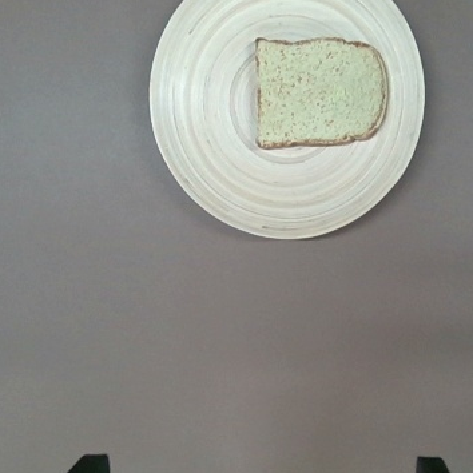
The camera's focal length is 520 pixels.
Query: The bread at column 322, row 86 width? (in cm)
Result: 14.3 centimetres.
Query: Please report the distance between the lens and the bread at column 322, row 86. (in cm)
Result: 57.6 centimetres.
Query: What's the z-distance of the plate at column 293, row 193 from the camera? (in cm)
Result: 60.9 centimetres.
